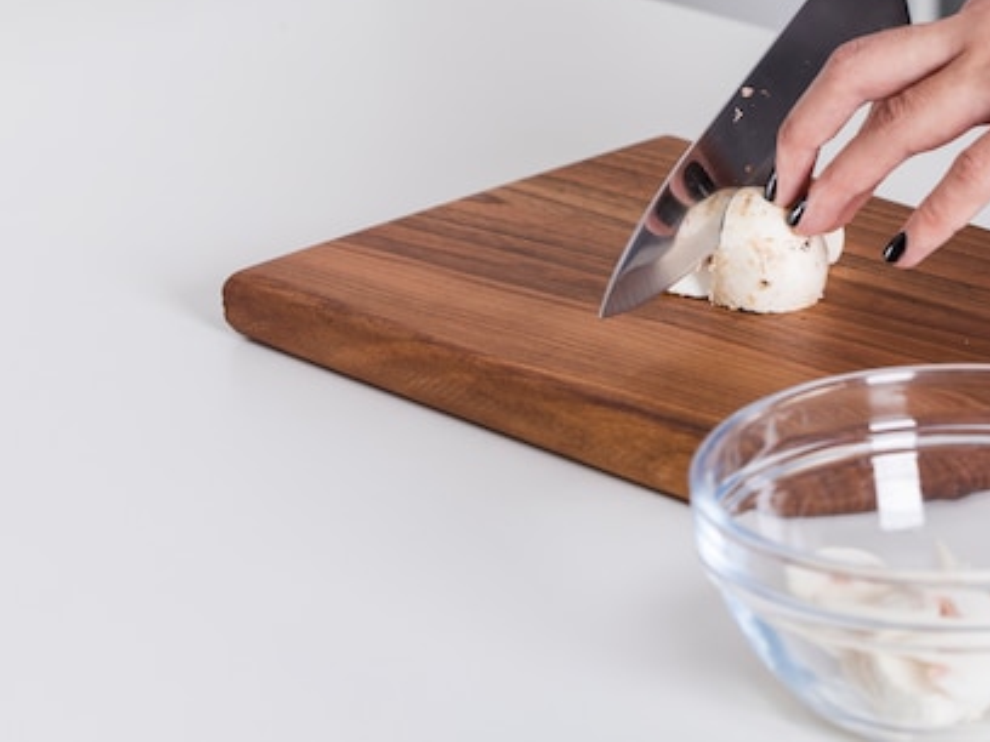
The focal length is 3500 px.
Query: I need the width of the white mushroom at [760, 258].
Options: 9.8 cm | 20.0 cm | 41.0 cm | 4.8 cm
Result: 4.8 cm
Query: From where this photo was taken, how far away is the wooden cutting board?
Options: 111.3 cm | 197.8 cm
Result: 111.3 cm
Query: Let me know the depth of the white mushroom at [760, 258].
Options: 113.5 cm | 57.5 cm | 29.2 cm | 14.8 cm
Result: 113.5 cm
Query: Looking at this photo, what's the depth of the kitchen knife?
Options: 200.1 cm | 118.0 cm
Result: 118.0 cm
